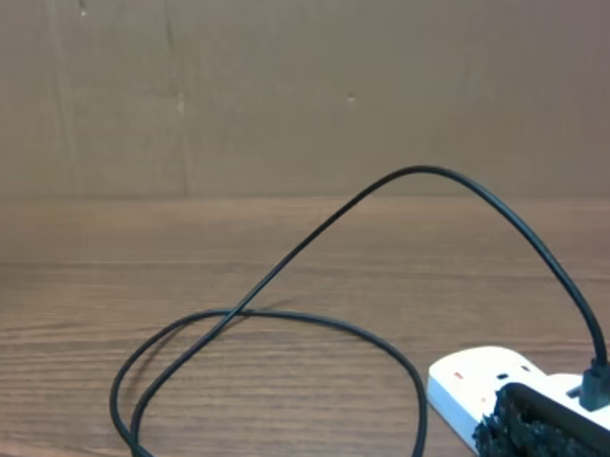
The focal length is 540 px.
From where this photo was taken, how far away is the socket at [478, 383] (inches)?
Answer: 12.8 in
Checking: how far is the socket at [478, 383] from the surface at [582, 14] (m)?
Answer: 0.399 m
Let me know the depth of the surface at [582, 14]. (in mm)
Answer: 541 mm
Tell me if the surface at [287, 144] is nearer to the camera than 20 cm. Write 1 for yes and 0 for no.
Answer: 0
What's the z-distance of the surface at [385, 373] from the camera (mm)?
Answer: 370 mm
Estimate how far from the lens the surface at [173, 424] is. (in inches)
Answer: 12.9 in
